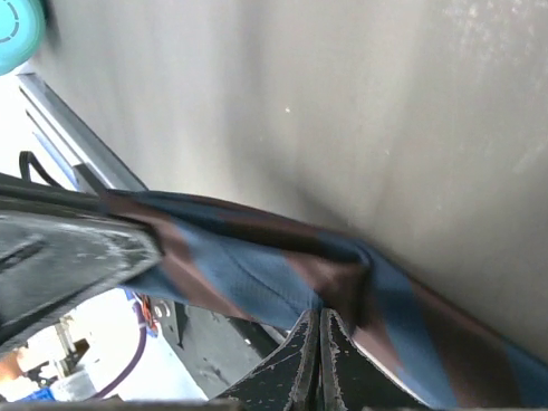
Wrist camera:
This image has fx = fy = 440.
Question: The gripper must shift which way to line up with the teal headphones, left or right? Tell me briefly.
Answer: Confirmed: left.

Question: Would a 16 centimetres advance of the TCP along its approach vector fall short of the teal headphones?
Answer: yes

